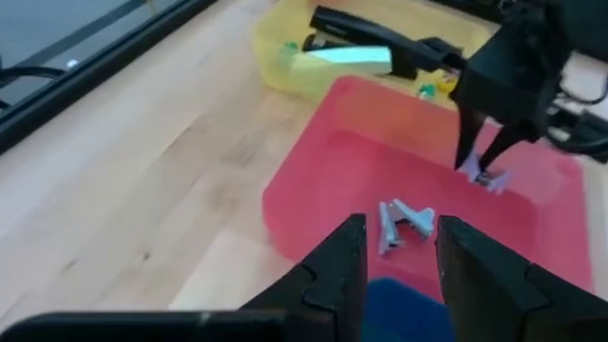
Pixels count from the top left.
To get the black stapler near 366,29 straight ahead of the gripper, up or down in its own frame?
up
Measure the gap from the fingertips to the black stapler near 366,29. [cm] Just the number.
41.2
